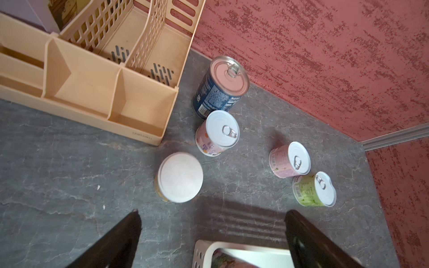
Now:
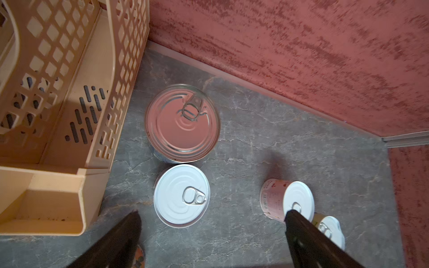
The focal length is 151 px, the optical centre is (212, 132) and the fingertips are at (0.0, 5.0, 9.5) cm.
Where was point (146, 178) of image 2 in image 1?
[190, 127]
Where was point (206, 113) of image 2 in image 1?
[240, 75]
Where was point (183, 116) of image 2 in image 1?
[228, 74]
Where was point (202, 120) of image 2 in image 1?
[238, 79]
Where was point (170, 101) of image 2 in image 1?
[221, 64]
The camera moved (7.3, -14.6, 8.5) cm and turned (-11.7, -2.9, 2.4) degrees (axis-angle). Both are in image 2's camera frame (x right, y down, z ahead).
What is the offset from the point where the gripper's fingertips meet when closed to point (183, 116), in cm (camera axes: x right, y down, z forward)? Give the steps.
In image 1: (228, 74)
Lens distortion: small
With the camera's turn undone = (228, 74) rotated by (11.7, 2.9, -2.4) degrees = (235, 34)
Parallax in y = 34 - 116 = -82 px
Pixels from centre = 34 - 132 = -98 px
Depth = (focal length · move down - pixels from centre · move ahead) / parallax = (151 · (-14.6) - (-98) · 8.5) / (-82) = (-2204.6 - (-833)) / (-82) = -1371.6 / (-82) = 16.7 cm
Right of the camera = (x - centre x) · depth / focal length = (183 - 212) · 16.7 / 151 = -3.2 cm
Down from the camera = (y - centre y) · depth / focal length = (116 - 132) · 16.7 / 151 = -1.8 cm
From the fingertips = (right, down, depth) - fingertips = (-3.2, -1.8, 16.7) - (0.0, 5.0, 9.5) = (-3.2, -6.8, 7.2) cm
Between the fingers? no
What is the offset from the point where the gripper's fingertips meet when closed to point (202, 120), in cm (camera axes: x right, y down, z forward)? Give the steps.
In image 1: (238, 79)
Lens distortion: small
With the camera's turn undone = (238, 79) rotated by (11.7, 2.9, -2.4) degrees = (246, 39)
Parallax in y = 39 - 120 = -81 px
Pixels from centre = 39 - 132 = -93 px
Depth = (focal length · move down - pixels from centre · move ahead) / parallax = (151 · (-14.6) - (-93) · 8.5) / (-81) = (-2204.6 - (-790.5)) / (-81) = -1414.1 / (-81) = 17.5 cm
Right of the camera = (x - centre x) · depth / focal length = (202 - 212) · 17.5 / 151 = -1.2 cm
Down from the camera = (y - centre y) · depth / focal length = (120 - 132) · 17.5 / 151 = -1.4 cm
From the fingertips = (right, down, depth) - fingertips = (-1.2, -1.4, 17.5) - (0.0, 5.0, 9.5) = (-1.2, -6.4, 8.0) cm
Between the fingers? no
